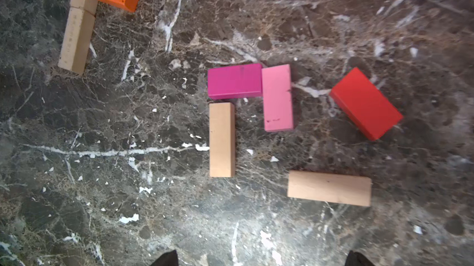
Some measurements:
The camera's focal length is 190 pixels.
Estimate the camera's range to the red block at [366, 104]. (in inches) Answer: That's 6.9 inches.
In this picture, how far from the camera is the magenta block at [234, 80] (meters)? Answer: Roughly 0.200 meters from the viewpoint.
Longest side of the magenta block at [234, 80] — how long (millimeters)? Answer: around 60 millimeters
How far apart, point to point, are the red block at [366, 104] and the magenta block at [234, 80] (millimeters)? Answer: Roughly 132 millimeters in a straight line.
